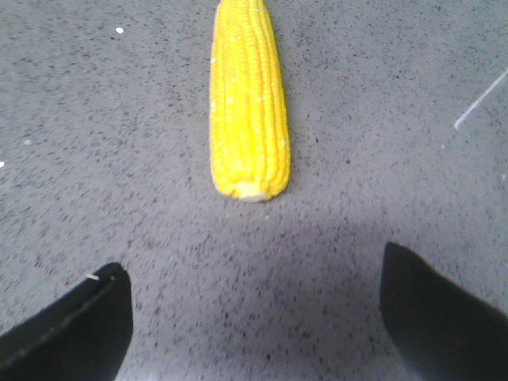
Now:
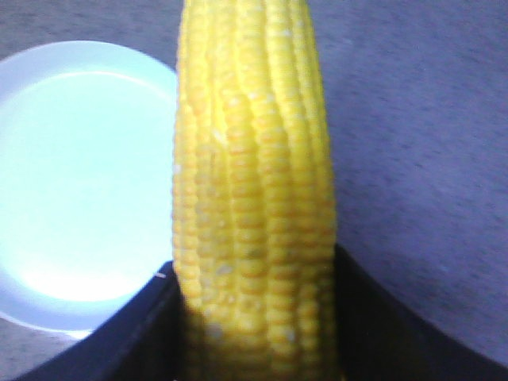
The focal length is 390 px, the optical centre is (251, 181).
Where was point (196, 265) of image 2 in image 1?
moved
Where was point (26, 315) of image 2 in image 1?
out of view
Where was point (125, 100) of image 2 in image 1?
out of view
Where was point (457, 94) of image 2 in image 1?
out of view
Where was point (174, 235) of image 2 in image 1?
moved
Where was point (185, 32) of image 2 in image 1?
moved
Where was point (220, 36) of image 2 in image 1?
moved
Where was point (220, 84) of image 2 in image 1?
moved
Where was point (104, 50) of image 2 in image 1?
out of view
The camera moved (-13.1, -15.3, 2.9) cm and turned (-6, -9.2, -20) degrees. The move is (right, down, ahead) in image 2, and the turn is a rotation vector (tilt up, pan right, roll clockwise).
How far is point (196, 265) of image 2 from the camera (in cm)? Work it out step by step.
Match in image 1: it moved, so can't triangulate
Depth ≈ 9.1 cm
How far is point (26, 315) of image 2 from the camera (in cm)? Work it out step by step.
Match in image 1: out of view, so can't triangulate
Depth ≈ 22.8 cm
